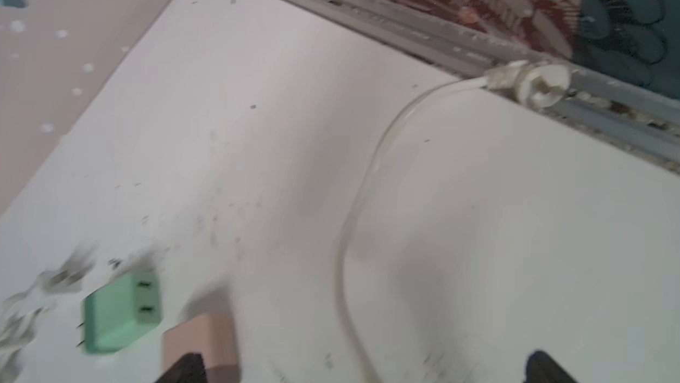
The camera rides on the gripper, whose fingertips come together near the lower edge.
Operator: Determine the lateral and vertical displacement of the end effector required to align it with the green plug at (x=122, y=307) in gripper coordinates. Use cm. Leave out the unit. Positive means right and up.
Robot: (-17.0, -11.7)
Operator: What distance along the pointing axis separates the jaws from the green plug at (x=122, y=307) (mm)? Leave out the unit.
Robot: 128
